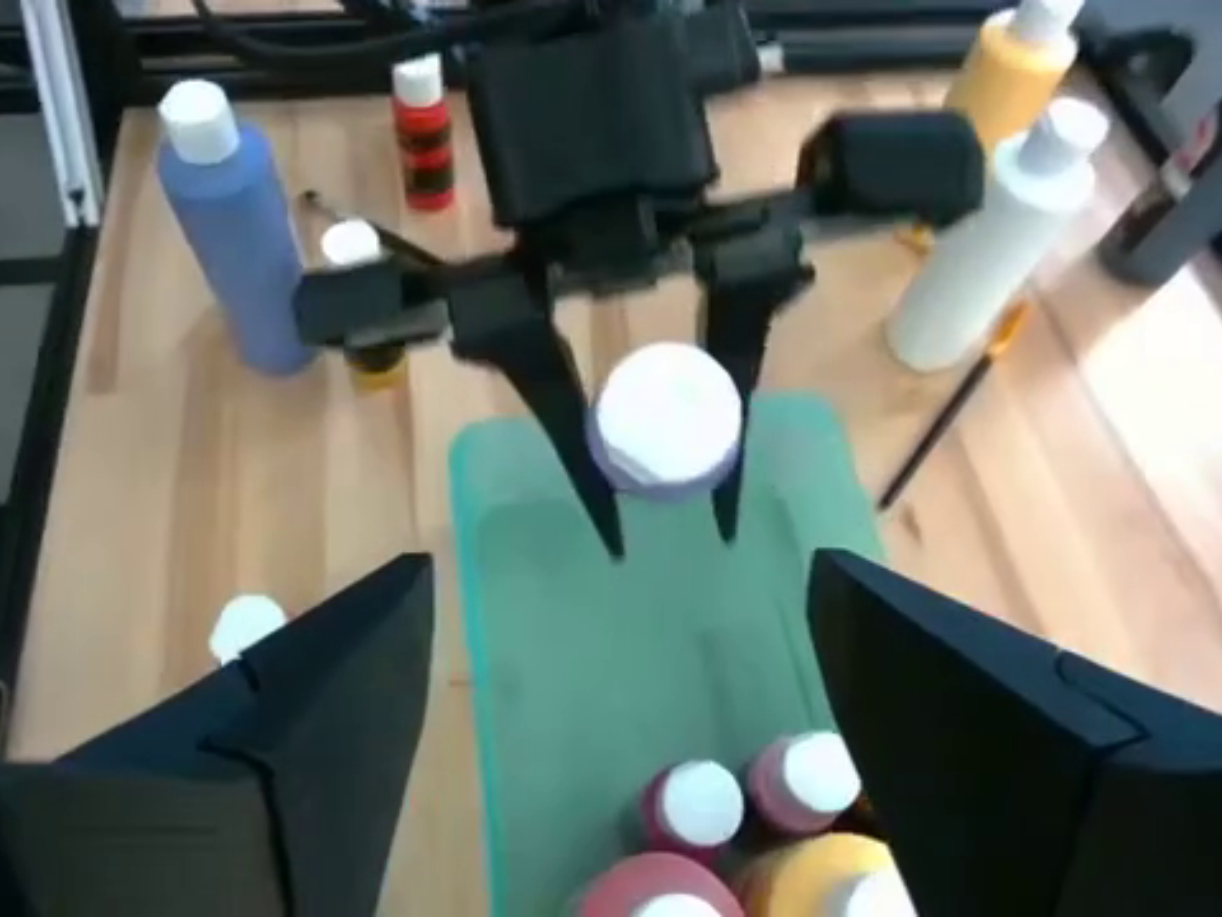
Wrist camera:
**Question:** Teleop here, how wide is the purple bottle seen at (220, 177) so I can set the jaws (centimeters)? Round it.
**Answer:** approx. 5 centimeters

